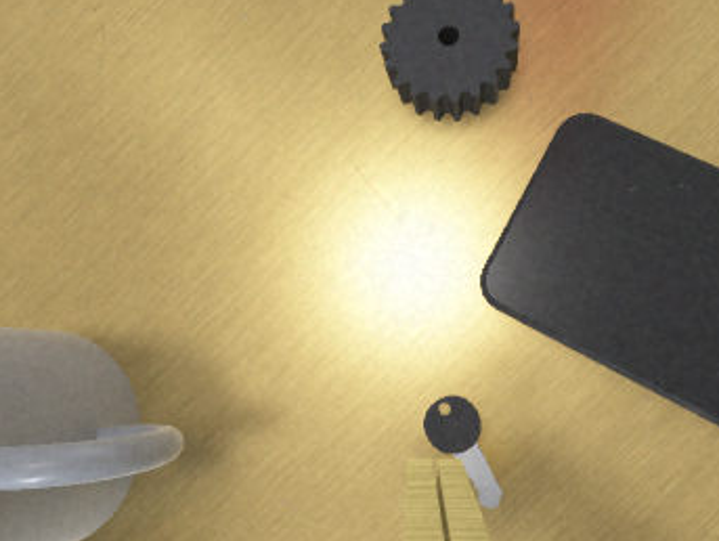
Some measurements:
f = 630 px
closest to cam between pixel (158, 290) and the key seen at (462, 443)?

the key seen at (462, 443)

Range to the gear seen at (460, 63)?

20.8 centimetres

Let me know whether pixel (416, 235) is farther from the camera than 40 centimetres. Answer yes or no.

no

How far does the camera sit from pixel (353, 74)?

23.3 centimetres

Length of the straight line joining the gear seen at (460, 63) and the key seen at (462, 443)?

12.4 centimetres

